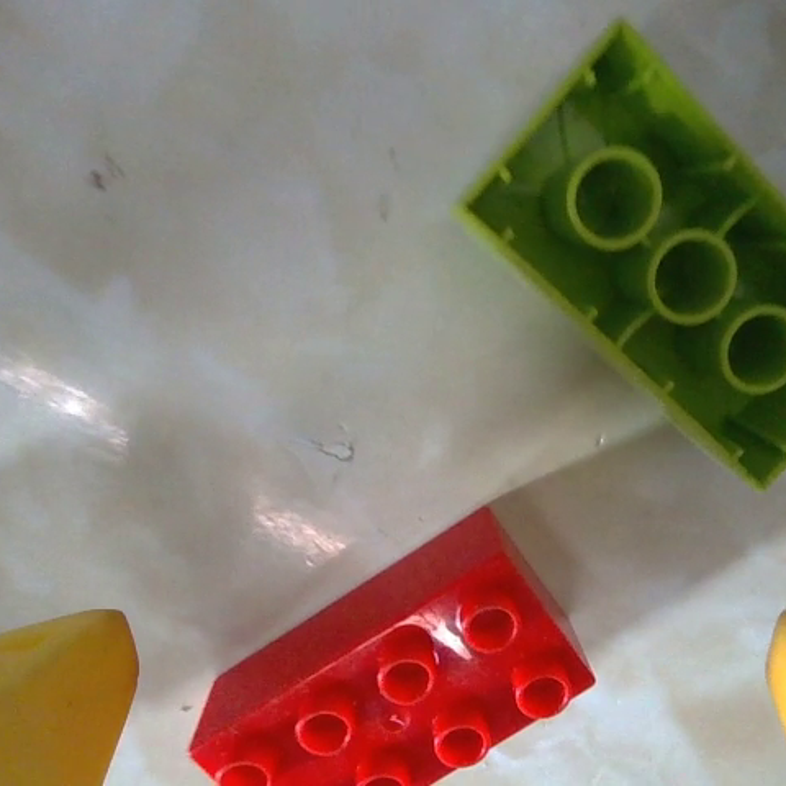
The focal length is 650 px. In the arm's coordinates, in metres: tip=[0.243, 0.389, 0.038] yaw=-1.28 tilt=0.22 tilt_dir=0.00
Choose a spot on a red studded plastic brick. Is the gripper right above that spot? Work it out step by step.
Red studded plastic brick: at (393, 688)
Where the gripper would land: (450, 606)
Error right in the image ≈ -0.009 m
Error up in the image ≈ -0.013 m
Image right, in the arm's axes = (cos(yaw), sin(yaw)) = (cos(-1.28), sin(-1.28)) = (0.287, -0.958)
Image up, in the arm's axes = (-sin(yaw), cos(yaw)) = (0.958, 0.287)
Move = error right * image right + error up * image up = -0.009 * (0.287, -0.958) + (-0.013) * (0.958, 0.287) = (-0.015, 0.005) m
Target = tip + move = (0.243, 0.389) + (-0.015, 0.005) = (0.228, 0.394) m
Length of the move = sqrt((-0.015)^2 + 0.005^2) = 0.016 m
Lined up (within 0.02 m)? 0.016 < 0.02, so yes
